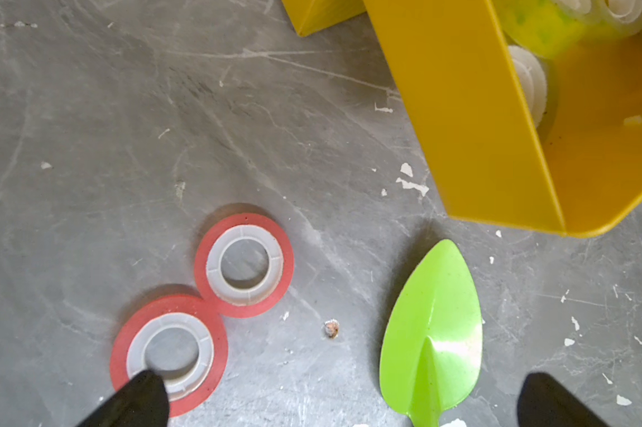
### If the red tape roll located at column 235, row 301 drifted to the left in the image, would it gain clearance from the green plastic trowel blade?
yes

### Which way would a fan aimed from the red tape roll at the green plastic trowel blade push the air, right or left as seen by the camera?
right

